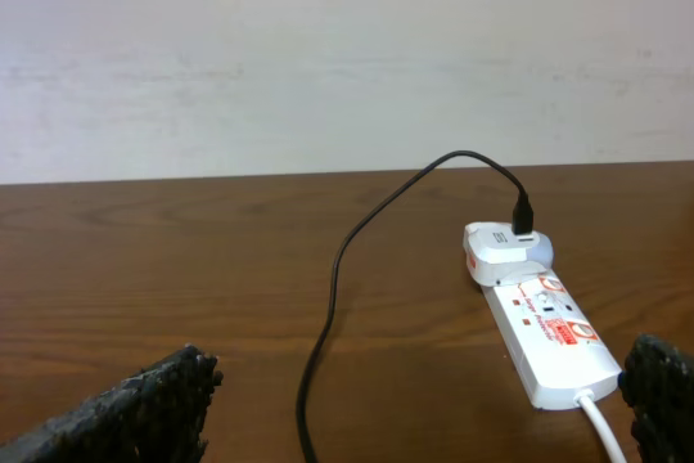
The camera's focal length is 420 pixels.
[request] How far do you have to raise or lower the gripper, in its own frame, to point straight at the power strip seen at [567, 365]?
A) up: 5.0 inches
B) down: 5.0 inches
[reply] B
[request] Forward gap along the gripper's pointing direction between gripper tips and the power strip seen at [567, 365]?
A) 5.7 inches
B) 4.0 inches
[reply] A
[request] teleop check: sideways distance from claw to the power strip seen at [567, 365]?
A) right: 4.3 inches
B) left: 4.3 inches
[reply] A
